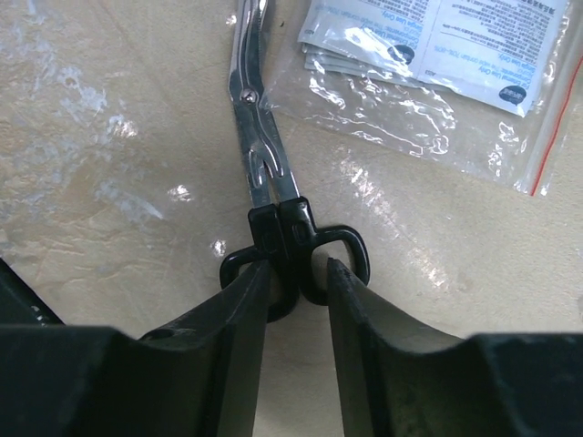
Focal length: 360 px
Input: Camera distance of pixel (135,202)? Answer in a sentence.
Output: Along the camera's viewing axis, pixel (135,202) is 0.147 meters out.
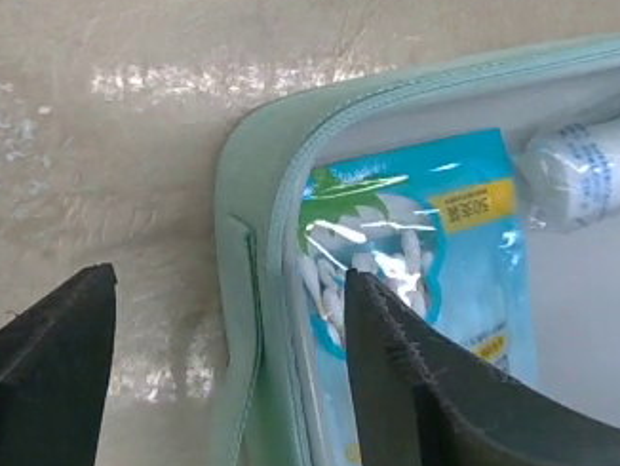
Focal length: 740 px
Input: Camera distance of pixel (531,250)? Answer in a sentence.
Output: Along the camera's viewing axis, pixel (531,250) is 0.275 meters out.
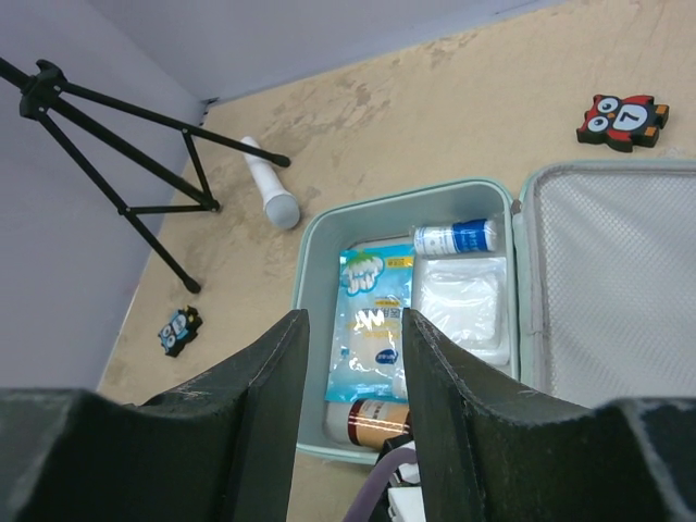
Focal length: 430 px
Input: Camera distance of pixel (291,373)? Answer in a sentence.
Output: Along the camera's viewing axis, pixel (291,373) is 0.116 meters out.
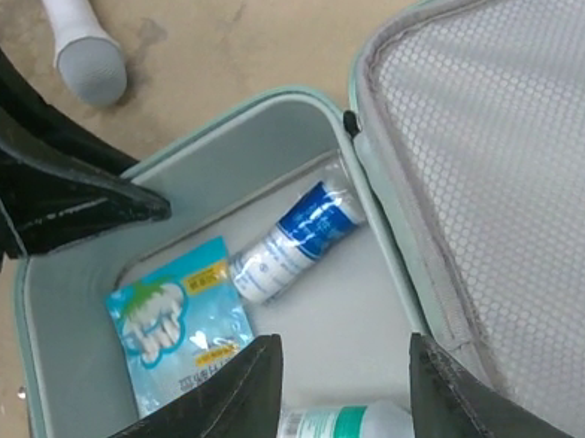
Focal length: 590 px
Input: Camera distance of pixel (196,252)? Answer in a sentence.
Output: Along the camera's viewing axis, pixel (196,252) is 0.382 meters out.
